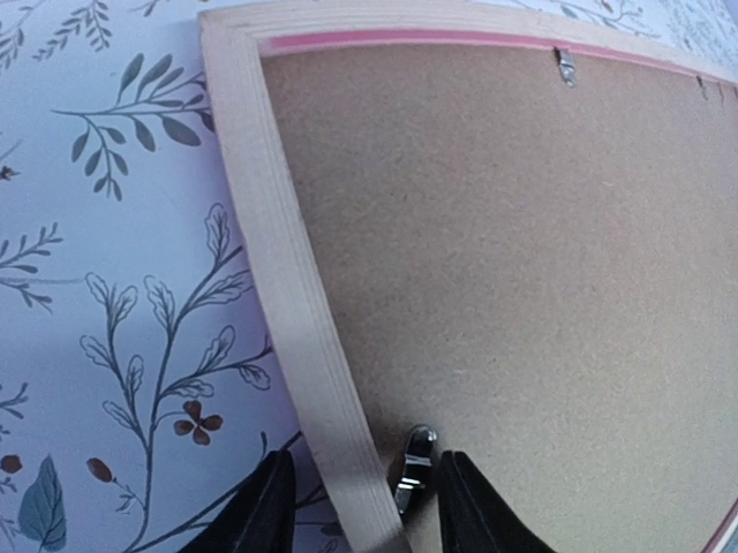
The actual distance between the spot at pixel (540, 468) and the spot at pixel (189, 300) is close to 116 mm.
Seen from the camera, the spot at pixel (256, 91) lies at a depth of 85 mm.
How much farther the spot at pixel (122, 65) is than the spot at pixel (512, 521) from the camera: 33 mm.
